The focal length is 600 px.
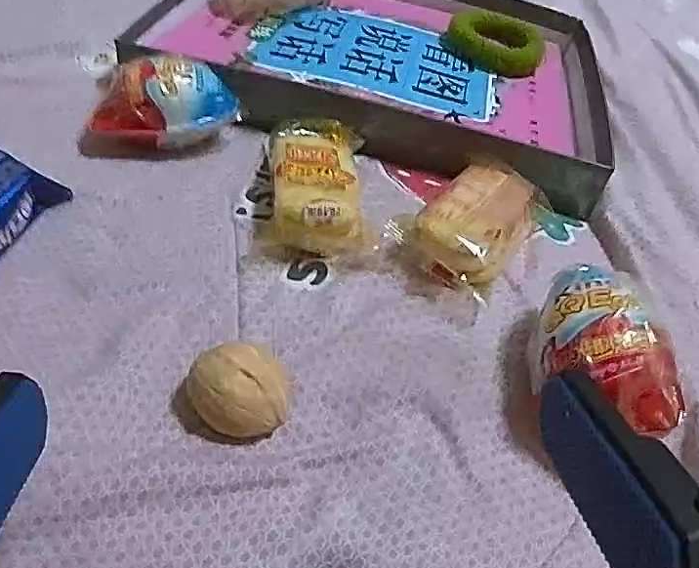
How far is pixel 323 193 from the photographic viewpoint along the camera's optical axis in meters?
0.26

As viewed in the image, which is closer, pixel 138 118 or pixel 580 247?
pixel 138 118

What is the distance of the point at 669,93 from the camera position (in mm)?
450

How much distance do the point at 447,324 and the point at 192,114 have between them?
165mm

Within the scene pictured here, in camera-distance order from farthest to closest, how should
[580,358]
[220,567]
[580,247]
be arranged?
[580,247]
[580,358]
[220,567]

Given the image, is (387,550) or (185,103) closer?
(387,550)

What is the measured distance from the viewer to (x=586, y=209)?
326mm

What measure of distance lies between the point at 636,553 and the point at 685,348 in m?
0.21

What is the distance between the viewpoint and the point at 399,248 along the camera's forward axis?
0.892 feet

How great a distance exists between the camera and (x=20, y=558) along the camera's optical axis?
15.0cm

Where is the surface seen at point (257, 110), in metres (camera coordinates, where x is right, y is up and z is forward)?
(-0.053, 0.099, 0.332)

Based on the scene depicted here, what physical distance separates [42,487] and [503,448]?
158 millimetres

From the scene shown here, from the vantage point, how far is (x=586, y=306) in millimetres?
204

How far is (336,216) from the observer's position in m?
0.25

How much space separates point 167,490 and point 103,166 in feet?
0.59

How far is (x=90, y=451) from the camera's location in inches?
7.11

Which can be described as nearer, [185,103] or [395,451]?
[395,451]

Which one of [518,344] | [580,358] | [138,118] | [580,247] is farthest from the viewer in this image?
[580,247]

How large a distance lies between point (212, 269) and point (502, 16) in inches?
13.78

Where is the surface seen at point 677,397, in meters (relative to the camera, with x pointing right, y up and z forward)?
(0.116, -0.043, 0.188)

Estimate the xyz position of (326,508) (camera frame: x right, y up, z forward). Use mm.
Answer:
(-6, -72, 183)

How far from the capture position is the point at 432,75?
403mm

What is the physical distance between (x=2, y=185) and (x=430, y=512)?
0.724ft
